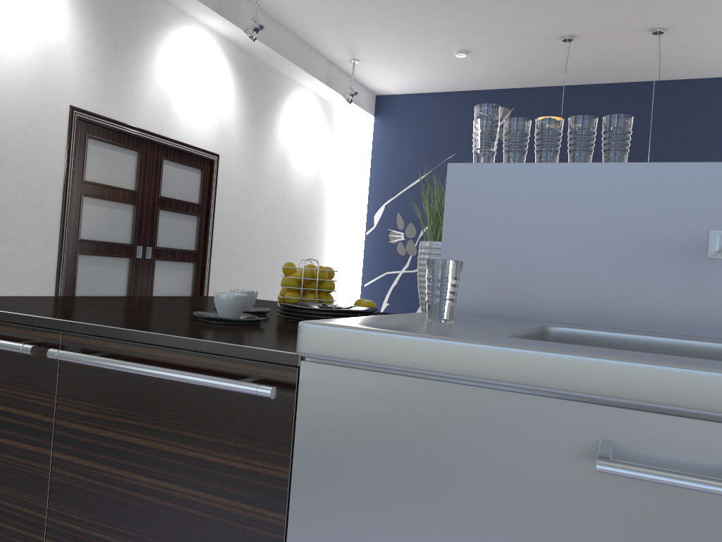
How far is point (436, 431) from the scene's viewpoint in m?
0.91

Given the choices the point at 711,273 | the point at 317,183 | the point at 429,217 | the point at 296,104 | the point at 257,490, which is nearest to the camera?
the point at 257,490

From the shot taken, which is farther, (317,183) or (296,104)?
(317,183)

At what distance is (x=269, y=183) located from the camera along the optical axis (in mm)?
7045

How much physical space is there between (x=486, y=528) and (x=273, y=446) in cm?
36

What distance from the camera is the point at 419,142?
847 centimetres

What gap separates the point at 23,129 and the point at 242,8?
251 centimetres

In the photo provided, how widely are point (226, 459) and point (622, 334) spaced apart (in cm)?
87

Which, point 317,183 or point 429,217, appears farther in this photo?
point 317,183

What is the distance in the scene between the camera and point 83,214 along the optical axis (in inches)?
190

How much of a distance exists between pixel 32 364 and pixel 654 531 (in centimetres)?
115

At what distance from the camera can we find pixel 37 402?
1257 mm

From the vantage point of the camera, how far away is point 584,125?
5.01 feet

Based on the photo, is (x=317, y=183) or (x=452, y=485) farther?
(x=317, y=183)

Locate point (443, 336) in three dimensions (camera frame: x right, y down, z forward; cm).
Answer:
(12, 9, 89)

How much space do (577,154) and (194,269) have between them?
4.98m

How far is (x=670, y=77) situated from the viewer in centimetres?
715

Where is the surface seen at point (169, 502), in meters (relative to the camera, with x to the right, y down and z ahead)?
(-0.34, 0.41, 1.11)

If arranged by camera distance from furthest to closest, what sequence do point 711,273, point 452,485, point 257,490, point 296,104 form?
point 296,104, point 711,273, point 257,490, point 452,485

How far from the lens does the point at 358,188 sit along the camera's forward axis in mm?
9155

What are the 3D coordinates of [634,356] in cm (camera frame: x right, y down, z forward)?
(36, 11, 82)

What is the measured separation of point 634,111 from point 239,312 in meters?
7.16

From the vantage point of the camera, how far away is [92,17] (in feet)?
15.5
